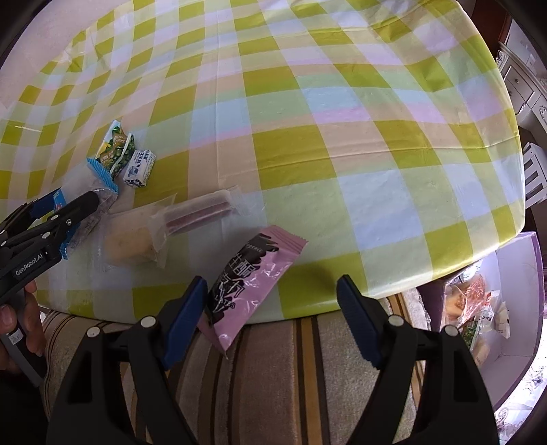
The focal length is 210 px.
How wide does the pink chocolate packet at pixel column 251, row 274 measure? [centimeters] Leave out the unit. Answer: 2.7
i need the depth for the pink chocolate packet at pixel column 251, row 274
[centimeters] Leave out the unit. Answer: 10.4
